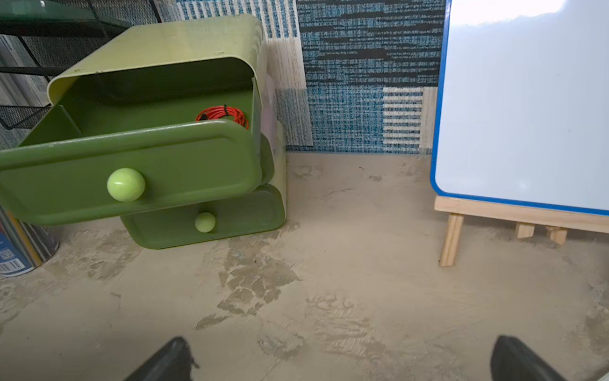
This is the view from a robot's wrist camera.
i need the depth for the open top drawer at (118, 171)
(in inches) 10.3 inches
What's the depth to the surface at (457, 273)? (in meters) 0.354 meters
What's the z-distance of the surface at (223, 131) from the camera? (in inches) 10.4 inches
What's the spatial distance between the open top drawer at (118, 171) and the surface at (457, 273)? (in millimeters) 351 millimeters
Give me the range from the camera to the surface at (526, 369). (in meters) 0.075 meters
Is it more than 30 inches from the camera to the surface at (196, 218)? no
